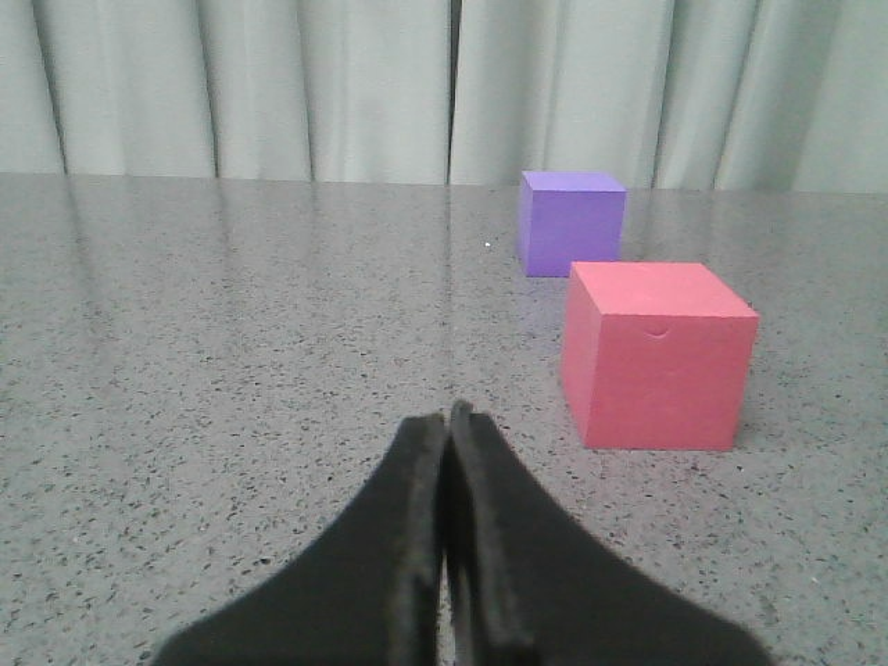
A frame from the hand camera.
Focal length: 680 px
Which direction on screen, down or up, brings the pink cube at pixel (658, 333) to the purple cube at pixel (569, 208)?
up

With fingers that open to 20 cm, is the pink cube at pixel (658, 333) narrow enough for the gripper to close around it? Yes or no?
yes

The purple cube at pixel (569, 208) is staying where it is; to get the pink cube at pixel (658, 333) there, must it go farther from the camera or closer to it?
farther

which direction does the pink cube at pixel (658, 333) have to move sideways to be centered in the pic?
left

